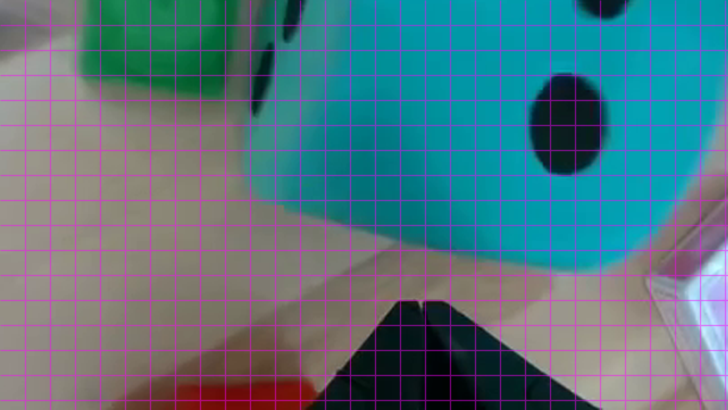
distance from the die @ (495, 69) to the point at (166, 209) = 0.097 metres.
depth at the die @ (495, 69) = 0.084 metres.
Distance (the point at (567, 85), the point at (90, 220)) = 0.113 metres.
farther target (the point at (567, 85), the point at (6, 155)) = The point at (6, 155).
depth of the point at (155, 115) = 0.144 metres.
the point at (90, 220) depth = 0.142 metres.
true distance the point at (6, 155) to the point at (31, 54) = 0.024 metres.
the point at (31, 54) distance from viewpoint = 0.132 metres.
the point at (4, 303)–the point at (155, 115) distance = 0.057 metres.
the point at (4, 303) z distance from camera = 0.138 metres.
